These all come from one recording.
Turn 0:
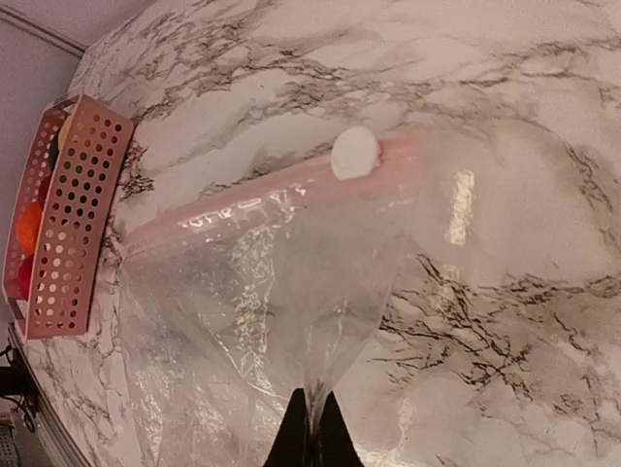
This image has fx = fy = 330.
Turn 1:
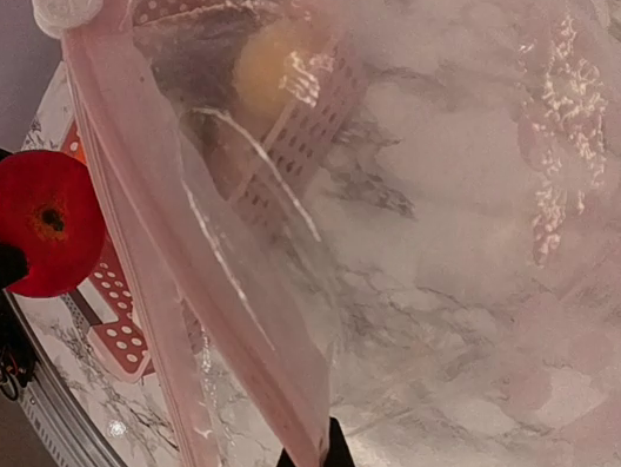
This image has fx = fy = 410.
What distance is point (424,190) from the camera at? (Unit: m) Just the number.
0.272
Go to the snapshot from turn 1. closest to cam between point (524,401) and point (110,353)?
point (524,401)
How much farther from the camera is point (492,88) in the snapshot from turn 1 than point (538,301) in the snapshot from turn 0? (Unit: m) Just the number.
0.122
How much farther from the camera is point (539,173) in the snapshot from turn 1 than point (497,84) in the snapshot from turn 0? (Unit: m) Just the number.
0.079
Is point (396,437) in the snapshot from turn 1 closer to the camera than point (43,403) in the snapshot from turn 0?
yep
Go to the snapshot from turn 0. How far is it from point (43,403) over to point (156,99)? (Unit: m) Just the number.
0.558
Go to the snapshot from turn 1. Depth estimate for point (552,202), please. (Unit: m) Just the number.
0.236
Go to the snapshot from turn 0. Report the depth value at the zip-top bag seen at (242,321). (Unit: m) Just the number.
0.223
